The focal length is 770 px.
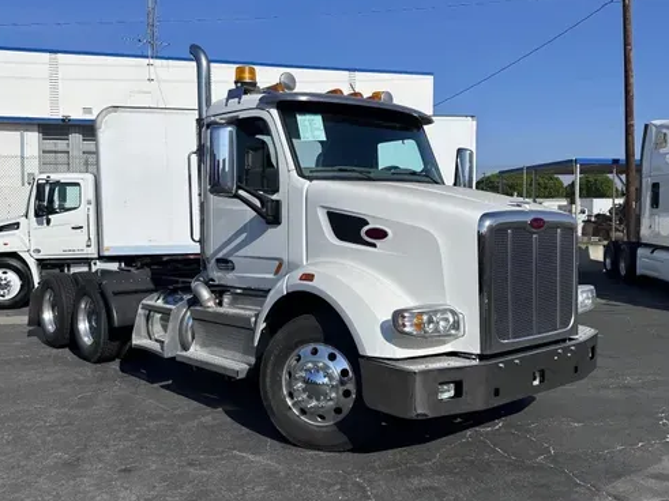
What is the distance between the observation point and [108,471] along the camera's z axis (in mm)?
4944

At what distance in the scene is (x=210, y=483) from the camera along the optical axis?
186 inches

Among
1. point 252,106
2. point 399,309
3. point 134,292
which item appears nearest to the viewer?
point 399,309

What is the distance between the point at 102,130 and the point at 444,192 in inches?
208

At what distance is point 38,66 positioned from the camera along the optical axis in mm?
27612

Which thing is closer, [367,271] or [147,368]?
[367,271]

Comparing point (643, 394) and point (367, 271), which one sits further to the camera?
point (643, 394)

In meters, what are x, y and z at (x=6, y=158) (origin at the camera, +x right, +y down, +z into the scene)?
(-8.52, -2.39, 19.93)

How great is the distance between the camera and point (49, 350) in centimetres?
925

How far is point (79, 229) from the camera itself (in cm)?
1317

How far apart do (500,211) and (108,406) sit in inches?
150

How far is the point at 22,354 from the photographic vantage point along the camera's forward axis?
9.03 meters

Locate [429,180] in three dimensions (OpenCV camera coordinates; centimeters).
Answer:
(78, -58, 629)

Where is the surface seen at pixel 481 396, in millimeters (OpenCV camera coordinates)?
(900, 896, 4676)

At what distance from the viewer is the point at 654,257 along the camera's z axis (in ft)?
50.1

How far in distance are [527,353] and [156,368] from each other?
15.1 feet

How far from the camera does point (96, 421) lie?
20.1ft

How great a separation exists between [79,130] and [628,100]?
18.5 m

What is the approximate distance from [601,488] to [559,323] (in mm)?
1173

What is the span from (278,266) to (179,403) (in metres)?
1.73

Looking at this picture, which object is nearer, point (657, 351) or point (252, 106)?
point (252, 106)

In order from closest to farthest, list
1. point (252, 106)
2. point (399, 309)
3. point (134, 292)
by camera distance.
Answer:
point (399, 309), point (252, 106), point (134, 292)

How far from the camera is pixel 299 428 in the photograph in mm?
5212
